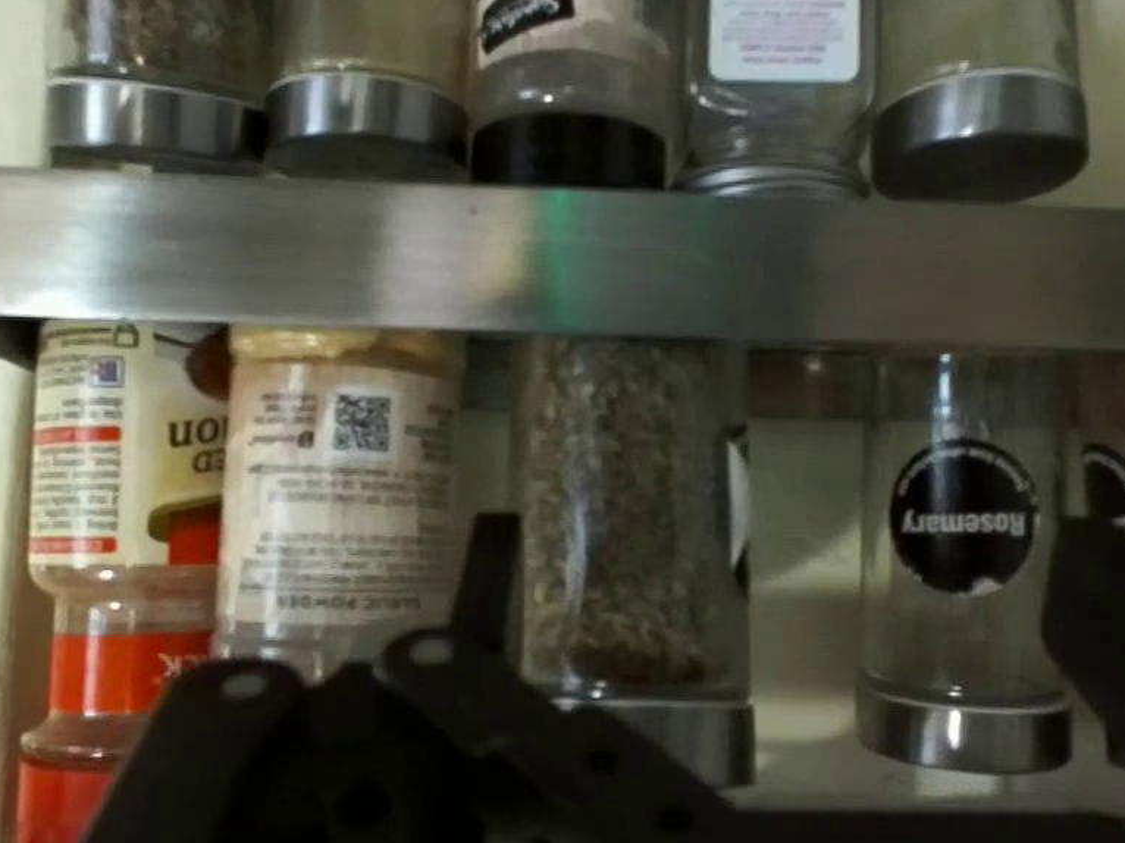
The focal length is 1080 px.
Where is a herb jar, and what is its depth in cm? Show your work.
Location: (366, 96)
Edges: (278, 42), (466, 48)
Apparent size = √((466 − 278)² + (48 − 42)²) = 188 px
Physical size ≈ 4.0 cm
Depth = focal length × physical size ÷ apparent size = 1080 × 4.0 ÷ 188 = 23.0 cm
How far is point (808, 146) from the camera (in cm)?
22.3
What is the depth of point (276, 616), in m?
0.185
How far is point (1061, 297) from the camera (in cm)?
18.1
